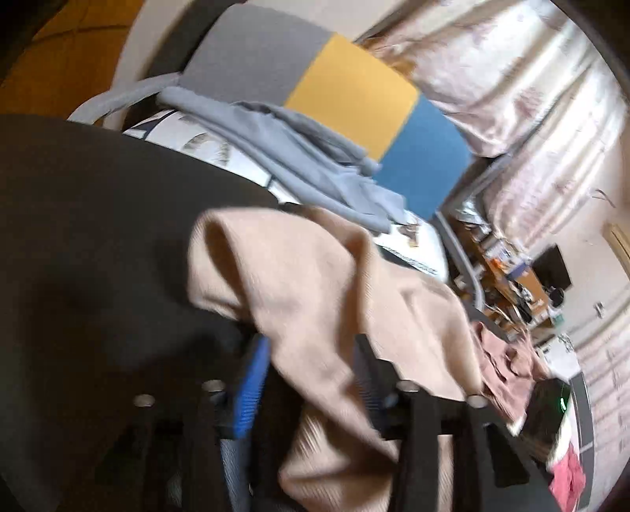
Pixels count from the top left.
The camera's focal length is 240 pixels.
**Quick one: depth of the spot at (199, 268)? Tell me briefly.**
The depth is 5.8 inches.

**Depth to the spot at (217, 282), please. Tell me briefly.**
It's roughly 6.1 inches from the lens.

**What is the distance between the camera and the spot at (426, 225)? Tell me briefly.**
Approximately 34.1 inches.

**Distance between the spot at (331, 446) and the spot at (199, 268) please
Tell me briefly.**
My estimate is 5.6 inches.

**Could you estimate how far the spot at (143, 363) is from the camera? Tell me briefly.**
Depth: 4.6 inches.

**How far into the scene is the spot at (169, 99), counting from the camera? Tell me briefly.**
Somewhere near 17.4 inches.

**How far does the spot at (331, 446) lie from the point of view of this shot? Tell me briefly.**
Maybe 4.9 inches.

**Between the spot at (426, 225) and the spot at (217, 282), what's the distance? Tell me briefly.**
About 35.5 inches, straight-line.

